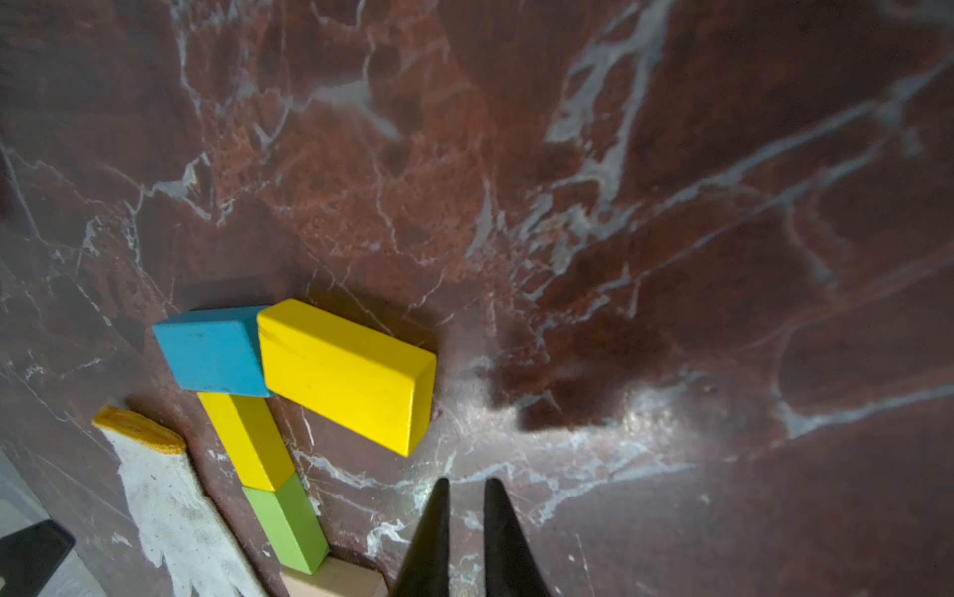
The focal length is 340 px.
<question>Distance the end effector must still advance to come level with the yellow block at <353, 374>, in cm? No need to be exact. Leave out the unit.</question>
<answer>2</answer>
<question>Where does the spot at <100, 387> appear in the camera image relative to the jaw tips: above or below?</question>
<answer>above</answer>
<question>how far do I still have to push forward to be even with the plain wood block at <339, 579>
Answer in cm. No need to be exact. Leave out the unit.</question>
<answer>3</answer>
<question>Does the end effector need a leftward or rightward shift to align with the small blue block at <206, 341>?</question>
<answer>left</answer>
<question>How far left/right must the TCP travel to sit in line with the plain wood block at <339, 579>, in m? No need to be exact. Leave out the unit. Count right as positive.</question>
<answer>-0.06</answer>
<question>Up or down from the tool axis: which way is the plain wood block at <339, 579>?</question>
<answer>down</answer>
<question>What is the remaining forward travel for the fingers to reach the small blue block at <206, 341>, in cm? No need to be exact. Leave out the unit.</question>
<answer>4</answer>
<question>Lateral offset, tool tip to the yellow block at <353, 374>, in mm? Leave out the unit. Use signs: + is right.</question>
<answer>-36</answer>
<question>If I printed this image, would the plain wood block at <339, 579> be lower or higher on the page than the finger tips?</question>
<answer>lower</answer>
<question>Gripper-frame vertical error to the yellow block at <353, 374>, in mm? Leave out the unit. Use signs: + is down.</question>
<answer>-23</answer>
